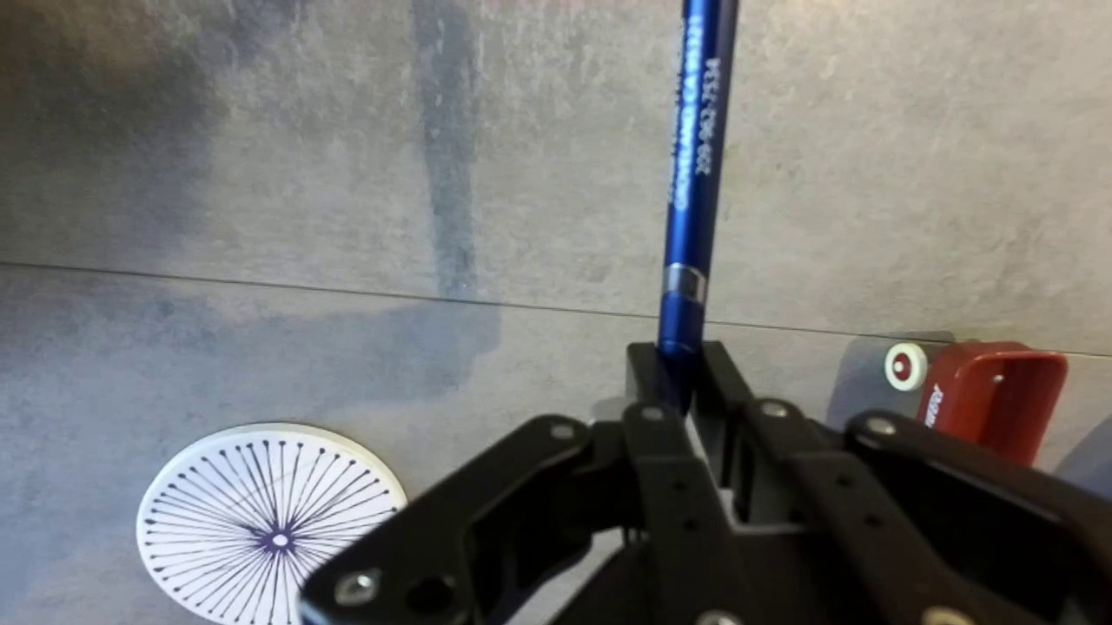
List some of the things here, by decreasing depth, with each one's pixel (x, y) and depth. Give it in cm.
red toy wagon: [1001, 398]; 26.8 cm
white patterned plate: [232, 528]; 25.8 cm

